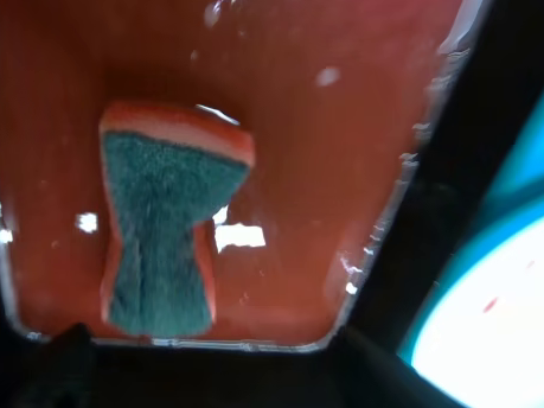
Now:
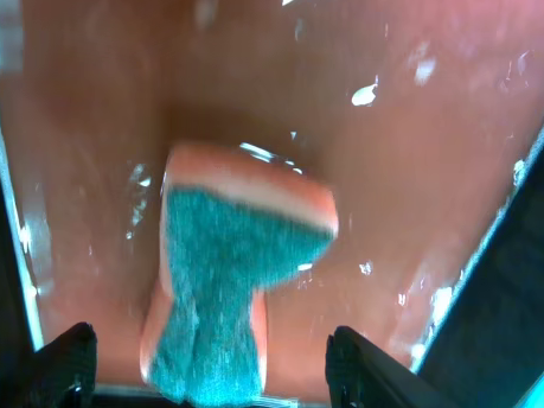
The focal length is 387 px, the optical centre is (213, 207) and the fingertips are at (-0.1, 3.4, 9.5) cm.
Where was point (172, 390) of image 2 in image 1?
[129, 329]
